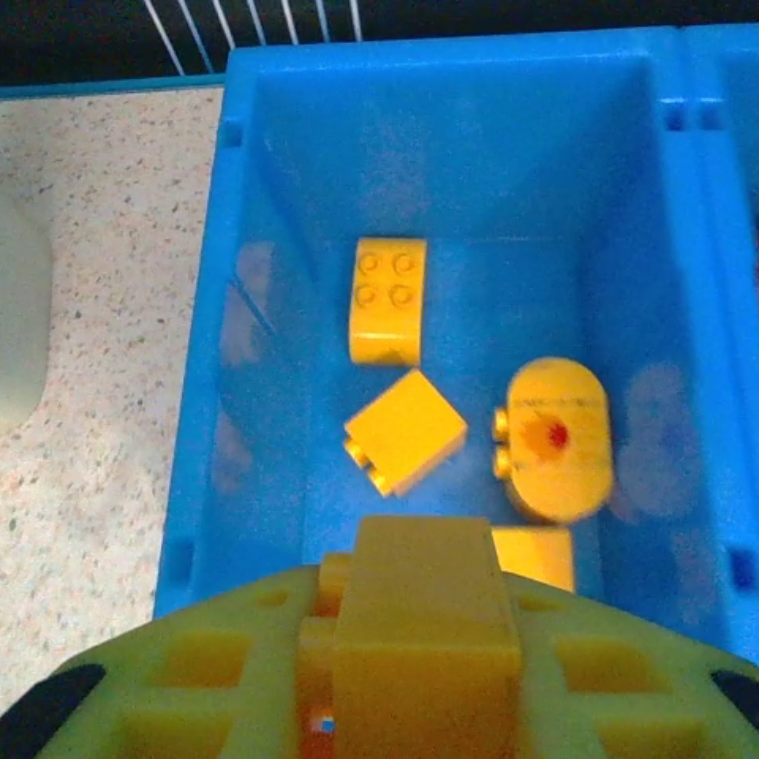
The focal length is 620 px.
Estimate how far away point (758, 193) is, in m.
0.259
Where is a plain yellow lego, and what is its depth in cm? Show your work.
Pixel: (386, 301)
Edges: (383, 363), (390, 239)
Size in pixels = sqrt((390 - 383)^2 + (363 - 239)^2) = 124 px
True size: about 5.8 cm
Depth = focal length * true size / size in pixels = 620 * 5.8 / 124 = 29.0 cm
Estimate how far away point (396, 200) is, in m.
0.274
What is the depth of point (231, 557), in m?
0.183
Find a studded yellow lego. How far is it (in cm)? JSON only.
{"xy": [446, 657], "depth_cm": 6.1}
